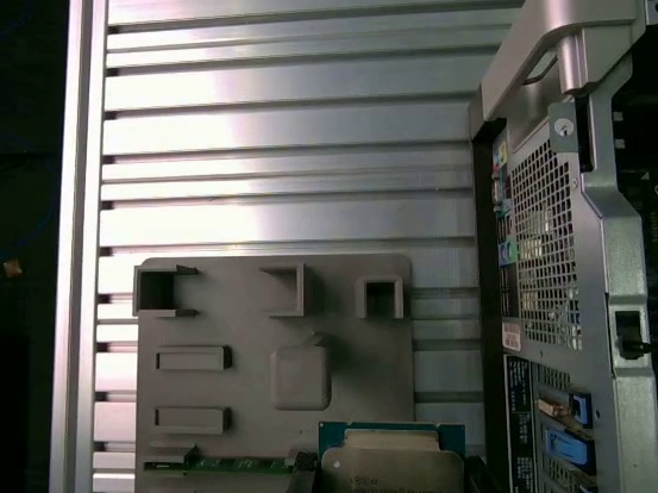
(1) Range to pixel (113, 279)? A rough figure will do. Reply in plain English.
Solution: 38 cm or so.
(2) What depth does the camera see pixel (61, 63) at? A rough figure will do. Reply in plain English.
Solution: Roughly 136 cm from the viewpoint.
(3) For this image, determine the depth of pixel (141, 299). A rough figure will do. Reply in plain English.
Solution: 34 cm or so.
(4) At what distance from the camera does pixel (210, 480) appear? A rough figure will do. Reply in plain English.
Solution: It's about 35 cm away.
